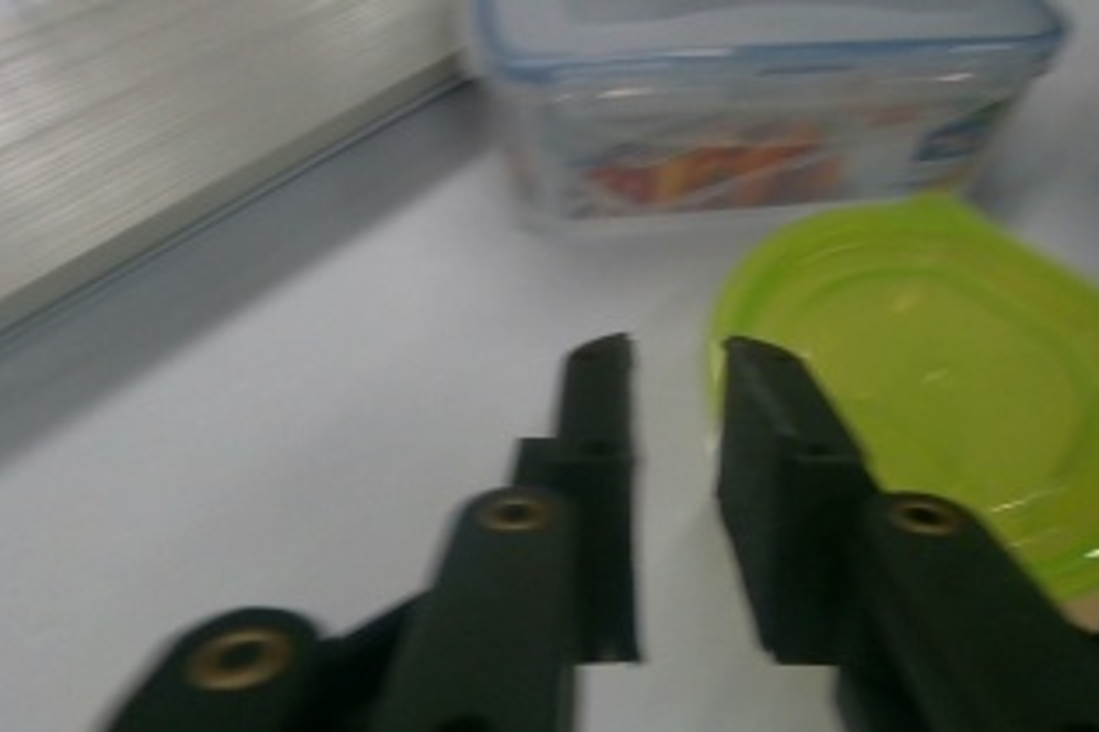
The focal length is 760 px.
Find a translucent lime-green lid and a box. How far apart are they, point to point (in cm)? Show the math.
Translucent lime-green lid: pixel (1006, 383), depth ≈ 17.3 cm
Box: pixel (684, 106), depth ≈ 22.7 cm
Difference in the image plane ≈ 11.0 cm
Depth difference = 22.7 - 17.3 = 5.4 cm
Straight-line distance = sqrt(difference in the image plane^2 + depth difference^2) = sqrt(11.0^2 + 5.4^2) = 12.3 cm
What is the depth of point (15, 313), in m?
0.225
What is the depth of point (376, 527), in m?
0.202
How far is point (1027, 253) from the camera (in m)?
0.189
